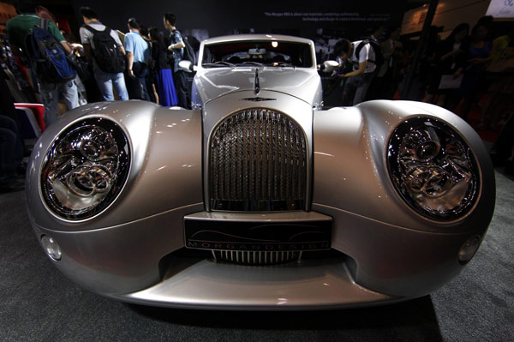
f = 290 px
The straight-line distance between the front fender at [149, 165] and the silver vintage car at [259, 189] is 408 millimeters.
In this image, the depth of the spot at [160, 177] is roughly 1023 millimeters.
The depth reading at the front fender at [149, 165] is 1034 millimeters.
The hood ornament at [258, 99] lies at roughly 1222 millimeters from the camera.
